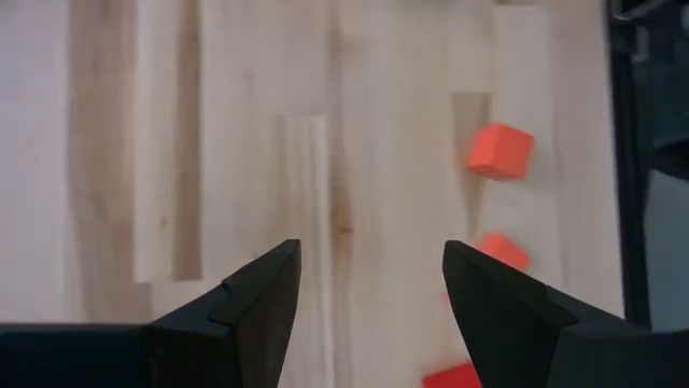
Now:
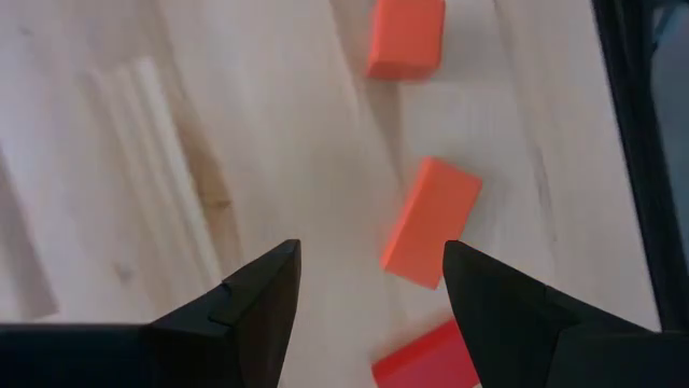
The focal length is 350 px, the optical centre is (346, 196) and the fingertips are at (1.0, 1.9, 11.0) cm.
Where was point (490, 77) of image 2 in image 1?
[546, 190]
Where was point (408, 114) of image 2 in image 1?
[488, 201]
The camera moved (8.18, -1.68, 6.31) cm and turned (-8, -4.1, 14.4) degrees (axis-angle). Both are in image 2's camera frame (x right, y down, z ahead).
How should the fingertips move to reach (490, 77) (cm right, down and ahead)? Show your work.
Match in image 1: (546, 190)
Lens distortion: small
Without the rotation = (546, 190) rotated by (8, 4.1, -14.4) degrees = (571, 83)
Shift in x = 571 − 490 = 81 px
Pixels from centre = 571 − 346 = 225 px
Depth = (focal length × move right − pixels from centre × move ahead) / shift = (350 × 8.18 − 225 × 6.31) / 81 = (2863 − 1419.75) / 81 = 1443.25 / 81 = 17.8 cm
Right of the camera = (x − centre x) × depth / focal length = (490 − 346) × 17.8 / 350 = 7.3 cm
Down from the camera = (y − centre y) × depth / focal length = (77 − 196) × 17.8 / 350 = -6.1 cm
Offset = (right, down, depth) − fingertips = (7.3, -6.1, 17.8) − (1.0, 1.9, 11.0) = (6.3, -8.0, 6.8) cm
Between the fingers? no
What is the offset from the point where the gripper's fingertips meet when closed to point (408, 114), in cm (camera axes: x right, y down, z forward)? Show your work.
Match in image 1: (488, 201)
Lens distortion: small
Without the rotation = (488, 201) rotated by (8, 4.1, -14.4) degrees = (511, 111)
Shift in x = 511 − 408 = 103 px
Pixels from centre = 511 − 346 = 165 px
Depth = (focal length × move right − pixels from centre × move ahead) / shift = (350 × 8.18 − 165 × 6.31) / 103 = (2863 − 1041.15) / 103 = 1821.85 / 103 = 17.7 cm
Right of the camera = (x − centre x) × depth / focal length = (408 − 346) × 17.7 / 350 = 3.1 cm
Down from the camera = (y − centre y) × depth / focal length = (114 − 196) × 17.7 / 350 = -4.1 cm
Offset = (right, down, depth) − fingertips = (3.1, -4.1, 17.7) − (1.0, 1.9, 11.0) = (2.1, -6.0, 6.7) cm
Between the fingers? no
